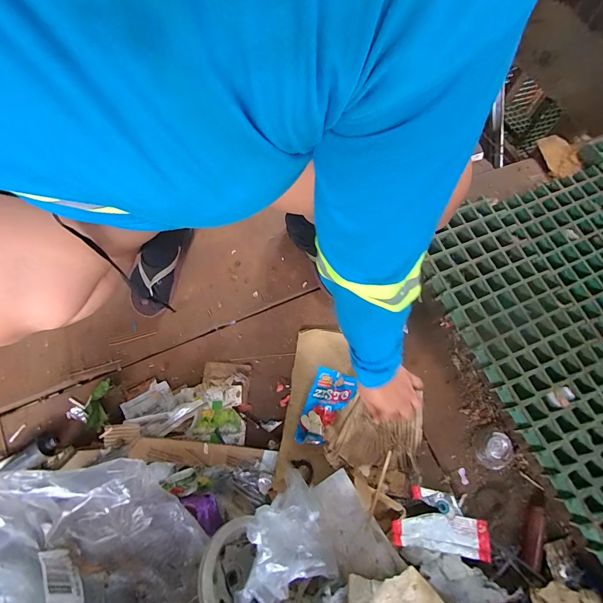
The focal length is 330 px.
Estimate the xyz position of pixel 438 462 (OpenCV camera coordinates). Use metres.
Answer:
(0.248, 0.291, 0.604)

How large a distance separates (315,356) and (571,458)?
462mm

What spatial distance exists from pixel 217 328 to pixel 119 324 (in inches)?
7.86

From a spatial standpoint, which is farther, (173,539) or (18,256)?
(173,539)

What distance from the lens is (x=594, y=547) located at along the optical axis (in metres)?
0.53

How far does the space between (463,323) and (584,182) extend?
469mm

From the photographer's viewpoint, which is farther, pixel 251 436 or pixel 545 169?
pixel 545 169

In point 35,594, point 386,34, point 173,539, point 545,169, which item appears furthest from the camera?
point 545,169

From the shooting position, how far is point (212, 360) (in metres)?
0.65

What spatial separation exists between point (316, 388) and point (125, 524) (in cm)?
34.4

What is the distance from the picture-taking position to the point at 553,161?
0.82 metres

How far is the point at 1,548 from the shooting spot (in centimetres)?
41.5

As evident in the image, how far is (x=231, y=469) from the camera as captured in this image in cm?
59.1

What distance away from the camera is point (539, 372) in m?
0.60

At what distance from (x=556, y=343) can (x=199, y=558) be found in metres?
0.71

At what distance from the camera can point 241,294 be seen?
0.71 metres

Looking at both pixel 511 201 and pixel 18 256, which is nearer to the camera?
pixel 18 256

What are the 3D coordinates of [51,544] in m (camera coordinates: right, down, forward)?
(-0.332, 0.323, 0.443)

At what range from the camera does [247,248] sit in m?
0.75

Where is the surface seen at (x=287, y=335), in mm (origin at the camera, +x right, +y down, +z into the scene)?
(-28, 69, 679)

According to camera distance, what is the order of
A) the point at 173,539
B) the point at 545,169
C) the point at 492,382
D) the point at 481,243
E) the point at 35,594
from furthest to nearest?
the point at 545,169, the point at 481,243, the point at 492,382, the point at 173,539, the point at 35,594

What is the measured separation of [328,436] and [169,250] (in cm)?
47.3

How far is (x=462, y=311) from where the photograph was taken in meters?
0.62
